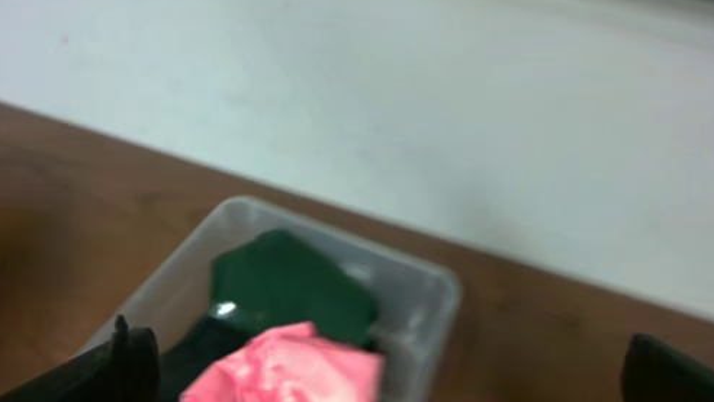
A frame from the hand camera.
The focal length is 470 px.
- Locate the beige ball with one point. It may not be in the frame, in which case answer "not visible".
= not visible
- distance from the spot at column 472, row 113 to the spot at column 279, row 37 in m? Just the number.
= 0.254
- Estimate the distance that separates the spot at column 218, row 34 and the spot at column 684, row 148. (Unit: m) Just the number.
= 0.571
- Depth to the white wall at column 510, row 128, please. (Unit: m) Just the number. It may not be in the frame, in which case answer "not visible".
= 0.548
